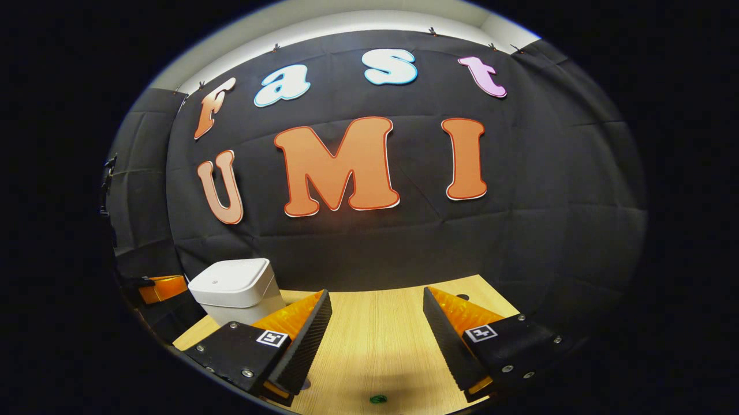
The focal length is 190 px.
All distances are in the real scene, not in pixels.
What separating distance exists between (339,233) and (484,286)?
52.8cm

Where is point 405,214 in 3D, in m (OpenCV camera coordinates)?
(0.105, 0.007, 0.548)

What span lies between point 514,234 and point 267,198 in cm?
92.5

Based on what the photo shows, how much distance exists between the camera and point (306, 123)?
50.9 cm

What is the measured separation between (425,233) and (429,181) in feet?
0.587

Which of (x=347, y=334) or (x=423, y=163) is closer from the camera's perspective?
(x=347, y=334)

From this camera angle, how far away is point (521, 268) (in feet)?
1.890

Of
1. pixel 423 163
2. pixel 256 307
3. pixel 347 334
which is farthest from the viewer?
pixel 423 163

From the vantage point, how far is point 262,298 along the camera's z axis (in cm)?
29.5

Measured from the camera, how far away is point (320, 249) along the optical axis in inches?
22.98

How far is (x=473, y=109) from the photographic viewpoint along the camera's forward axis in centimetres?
48.2

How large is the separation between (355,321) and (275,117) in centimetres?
77.1

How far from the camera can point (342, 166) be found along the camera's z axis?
1.718ft

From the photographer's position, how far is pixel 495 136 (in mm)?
500

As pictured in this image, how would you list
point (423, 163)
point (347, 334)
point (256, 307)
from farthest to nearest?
1. point (423, 163)
2. point (347, 334)
3. point (256, 307)

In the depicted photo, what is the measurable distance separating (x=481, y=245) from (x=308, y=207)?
60.4 centimetres

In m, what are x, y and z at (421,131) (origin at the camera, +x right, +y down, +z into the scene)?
(0.154, -0.281, 0.501)

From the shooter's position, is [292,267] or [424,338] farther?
[292,267]

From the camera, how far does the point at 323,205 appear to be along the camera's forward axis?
0.553m

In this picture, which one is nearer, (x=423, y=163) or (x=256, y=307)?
(x=256, y=307)

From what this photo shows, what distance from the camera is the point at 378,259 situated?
1.899 feet

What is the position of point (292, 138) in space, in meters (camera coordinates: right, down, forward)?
(-0.248, -0.269, 0.511)

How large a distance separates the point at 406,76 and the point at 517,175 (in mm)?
564
